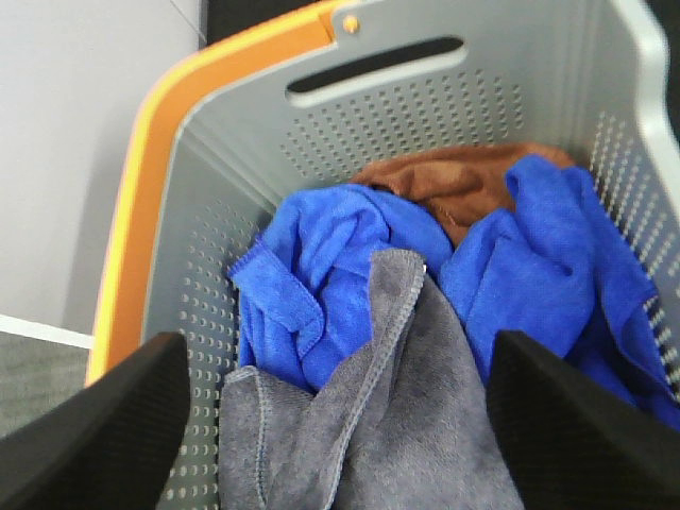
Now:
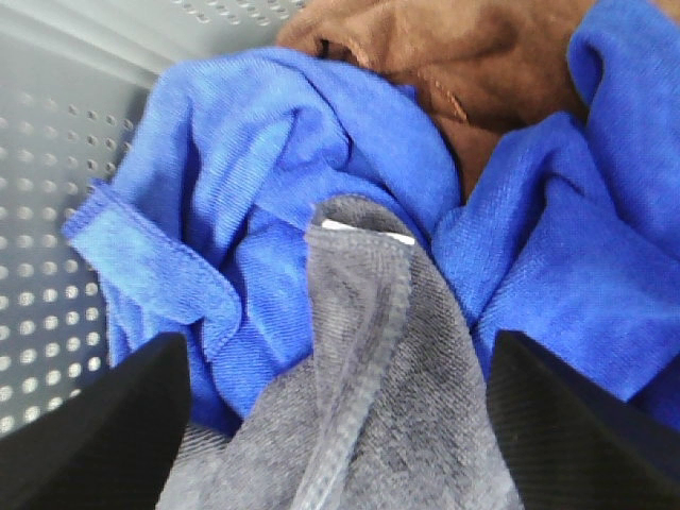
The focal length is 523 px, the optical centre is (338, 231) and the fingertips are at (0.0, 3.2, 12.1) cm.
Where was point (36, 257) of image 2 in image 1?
[211, 285]
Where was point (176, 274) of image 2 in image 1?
[290, 296]
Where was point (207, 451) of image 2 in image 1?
[302, 400]
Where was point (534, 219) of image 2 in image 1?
[489, 255]
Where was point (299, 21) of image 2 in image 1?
[360, 176]
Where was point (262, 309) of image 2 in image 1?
[336, 326]
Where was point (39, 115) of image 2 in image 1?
[223, 212]
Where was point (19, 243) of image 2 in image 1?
[206, 275]
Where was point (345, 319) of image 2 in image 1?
[389, 304]
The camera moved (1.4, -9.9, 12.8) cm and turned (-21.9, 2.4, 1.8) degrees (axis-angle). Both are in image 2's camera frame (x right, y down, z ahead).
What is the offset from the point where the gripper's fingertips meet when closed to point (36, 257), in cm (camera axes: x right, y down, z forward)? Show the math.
Match in image 1: (211, 285)
Lens distortion: small
Without the rotation = (211, 285) rotated by (21.9, -2.4, -1.8) degrees = (181, 85)
Parallax in y = 85 - 257 = -172 px
Pixels from centre = 85 - 231 = -146 px
Depth = (focal length * move down - pixels from centre * move ahead) / parallax = (523 * (-9.9) - (-146) * 12.8) / (-172) = (-5177.7 - (-1868.8)) / (-172) = -3308.9 / (-172) = 19.2 cm
Right of the camera ~ -10.9 cm
Down from the camera ~ 0.9 cm
Offset = (right, down, depth) - fingertips = (-10.9, 0.9, 19.2) - (0.0, 3.2, 12.1) = (-10.9, -2.3, 7.1) cm
Between the fingers? no
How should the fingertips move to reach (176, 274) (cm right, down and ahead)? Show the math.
Match in image 1: (290, 296)
Lens distortion: small
Without the rotation = (290, 296) rotated by (21.9, -2.4, -1.8) degrees = (265, 94)
Parallax in y = 94 - 274 = -180 px
Pixels from centre = 94 - 231 = -137 px
Depth = (focal length * move down - pixels from centre * move ahead) / parallax = (523 * (-9.9) - (-137) * 12.8) / (-180) = (-5177.7 - (-1753.6)) / (-180) = -3424.1 / (-180) = 19.0 cm
Right of the camera = (x - centre x) * depth / focal length = (176 - 338) * 19.0 / 523 = -5.9 cm
Down from the camera = (y - centre y) * depth / focal length = (274 - 231) * 19.0 / 523 = 1.6 cm
Offset = (right, down, depth) - fingertips = (-5.9, 1.6, 19.0) - (0.0, 3.2, 12.1) = (-5.9, -1.6, 6.9) cm
Between the fingers? no
